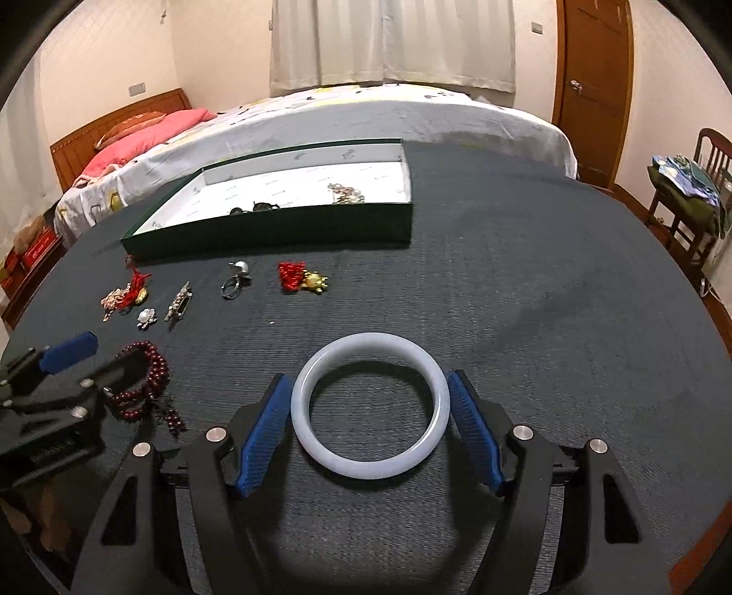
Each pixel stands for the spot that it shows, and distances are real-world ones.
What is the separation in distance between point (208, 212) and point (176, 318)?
7.26 inches

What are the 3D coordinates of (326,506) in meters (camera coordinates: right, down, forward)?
(-0.018, 0.085, 0.097)

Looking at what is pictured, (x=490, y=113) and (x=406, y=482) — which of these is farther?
(x=490, y=113)

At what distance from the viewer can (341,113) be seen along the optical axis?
49.7 cm

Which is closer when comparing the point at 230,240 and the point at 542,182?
the point at 230,240

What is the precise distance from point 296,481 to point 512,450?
0.298 feet

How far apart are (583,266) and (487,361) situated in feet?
0.483

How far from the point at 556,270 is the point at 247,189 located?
37.4cm

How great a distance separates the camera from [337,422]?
12.5 cm

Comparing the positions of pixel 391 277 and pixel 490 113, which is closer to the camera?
pixel 391 277

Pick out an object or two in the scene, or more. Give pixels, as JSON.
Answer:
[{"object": "white bangle", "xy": [371, 405]}]

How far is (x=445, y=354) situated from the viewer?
14.7cm

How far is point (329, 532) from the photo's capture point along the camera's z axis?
0.291ft

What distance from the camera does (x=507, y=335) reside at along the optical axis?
0.496 feet

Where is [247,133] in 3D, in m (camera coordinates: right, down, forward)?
(-0.293, -0.415, 0.534)

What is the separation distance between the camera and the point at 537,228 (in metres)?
0.231

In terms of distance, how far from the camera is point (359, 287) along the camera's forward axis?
0.187 metres

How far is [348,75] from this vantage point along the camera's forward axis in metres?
1.366
